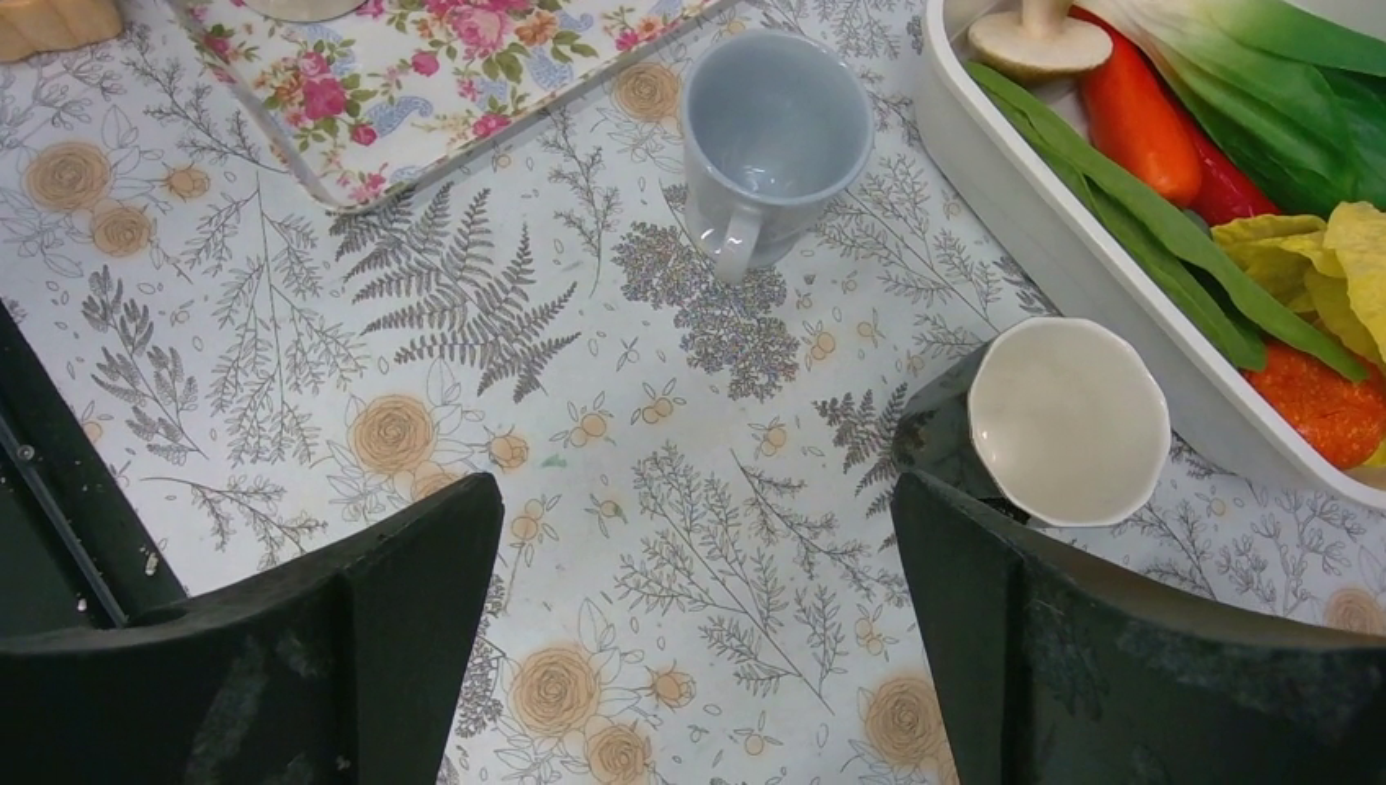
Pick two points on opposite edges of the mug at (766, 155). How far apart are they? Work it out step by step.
Real size ≈ 8.2 cm
Opposite edges: (685, 80), (823, 208)
Size in the image = √((823 − 685)² + (208 − 80)²) = 188 px
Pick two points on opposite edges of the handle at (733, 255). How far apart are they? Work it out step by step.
Real size ≈ 3.3 cm
Opposite edges: (725, 282), (750, 208)
Size in the image = √((750 − 725)² + (282 − 208)²) = 78 px
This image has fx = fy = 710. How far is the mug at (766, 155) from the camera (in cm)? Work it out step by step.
Distance = focal length × real size / size in the image = 710 × 8.2 / 188 = 31.0 cm
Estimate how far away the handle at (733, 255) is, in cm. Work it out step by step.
Distance = focal length × real size / size in the image = 710 × 3.3 / 78 = 30.0 cm
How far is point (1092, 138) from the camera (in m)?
0.42
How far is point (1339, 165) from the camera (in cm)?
36.7
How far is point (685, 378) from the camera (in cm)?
37.3
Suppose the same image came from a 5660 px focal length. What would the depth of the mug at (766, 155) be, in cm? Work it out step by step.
Distance = focal length × real size / size in the image = 5660 × 8.2 / 188 = 246.9 cm
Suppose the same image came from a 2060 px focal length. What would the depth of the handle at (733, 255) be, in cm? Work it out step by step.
Distance = focal length × real size / size in the image = 2060 × 3.3 / 78 = 87.2 cm
